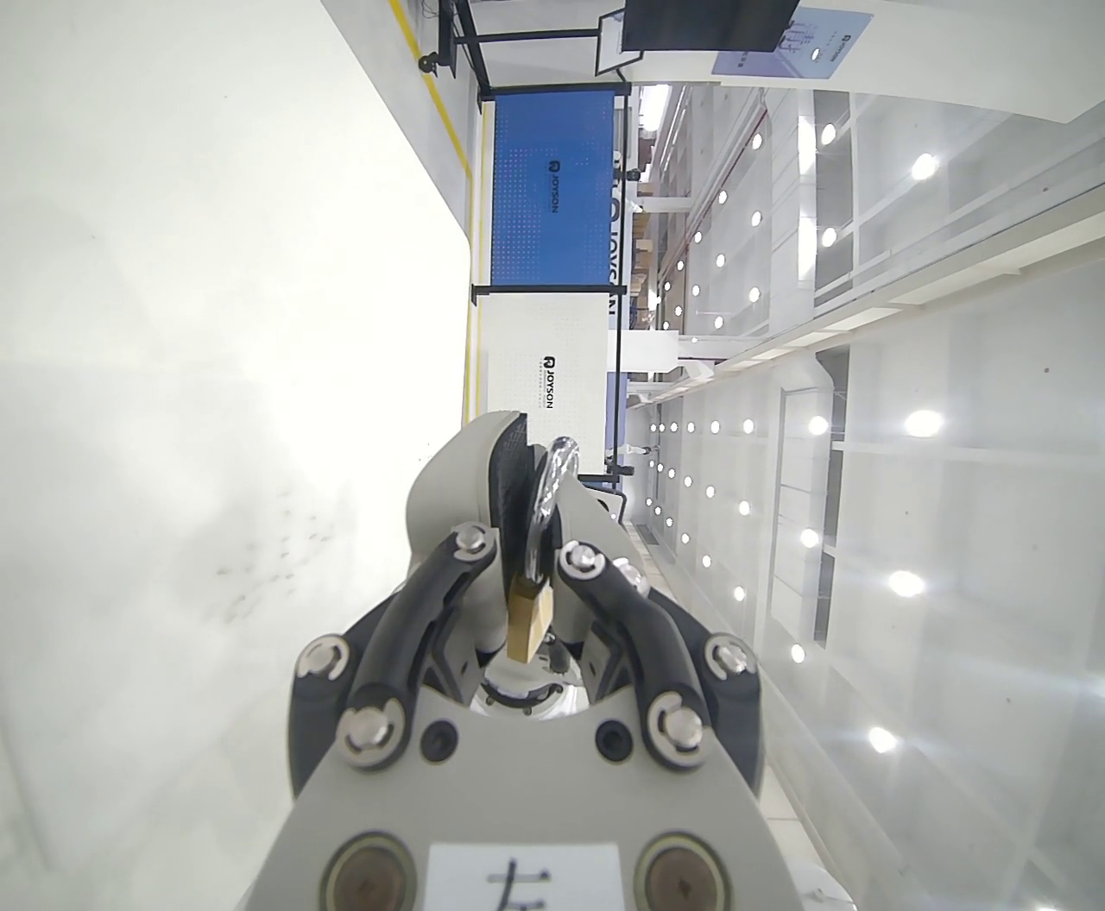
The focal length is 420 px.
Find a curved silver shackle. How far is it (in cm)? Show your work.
Location: (562, 460)
Edges: (525, 579), (569, 437)
Size in pixels = √((569 - 525)² + (579 - 437)²) = 149 px
Physical size ≈ 5.3 cm
Distance = focal length · physical size / size in pixels = 420 · 5.3 / 149 = 14.9 cm
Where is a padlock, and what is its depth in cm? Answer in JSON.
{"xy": [531, 602], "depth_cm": 13.8}
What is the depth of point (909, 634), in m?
3.655
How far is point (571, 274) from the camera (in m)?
2.394
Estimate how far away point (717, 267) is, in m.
6.985
